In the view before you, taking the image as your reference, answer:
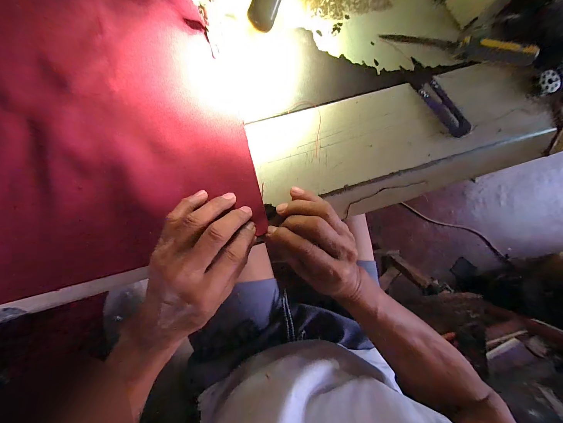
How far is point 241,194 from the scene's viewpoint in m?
0.239

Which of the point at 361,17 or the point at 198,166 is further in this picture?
the point at 361,17

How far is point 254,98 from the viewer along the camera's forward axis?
24.8 cm

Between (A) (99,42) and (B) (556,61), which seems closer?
(A) (99,42)

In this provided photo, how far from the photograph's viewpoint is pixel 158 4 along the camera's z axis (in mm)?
238

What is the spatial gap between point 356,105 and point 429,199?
107.3cm

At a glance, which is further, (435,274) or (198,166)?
(435,274)

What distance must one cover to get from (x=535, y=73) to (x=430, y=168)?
0.161 metres

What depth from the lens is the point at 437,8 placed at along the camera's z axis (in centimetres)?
26.5

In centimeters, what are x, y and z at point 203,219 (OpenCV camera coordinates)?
(-6.6, 0.7, 20.0)

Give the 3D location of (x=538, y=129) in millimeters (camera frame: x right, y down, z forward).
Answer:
(303, -97, 279)

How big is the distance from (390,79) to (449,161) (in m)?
0.114

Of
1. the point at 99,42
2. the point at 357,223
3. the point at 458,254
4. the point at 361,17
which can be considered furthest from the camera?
the point at 458,254

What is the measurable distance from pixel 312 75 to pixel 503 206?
1323 mm

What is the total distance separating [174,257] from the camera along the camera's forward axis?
0.190m

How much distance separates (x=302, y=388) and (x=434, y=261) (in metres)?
1.125

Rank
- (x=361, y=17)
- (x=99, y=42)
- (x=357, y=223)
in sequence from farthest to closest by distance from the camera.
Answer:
(x=357, y=223) > (x=361, y=17) > (x=99, y=42)

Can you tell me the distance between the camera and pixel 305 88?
0.837 feet

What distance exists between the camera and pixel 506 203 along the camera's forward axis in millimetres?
1107

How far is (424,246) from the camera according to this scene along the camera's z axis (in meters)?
1.126

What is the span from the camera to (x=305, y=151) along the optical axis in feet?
0.821

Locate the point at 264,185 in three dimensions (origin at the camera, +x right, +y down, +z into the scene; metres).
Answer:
(-0.018, -0.027, 0.246)

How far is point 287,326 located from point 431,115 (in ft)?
1.136
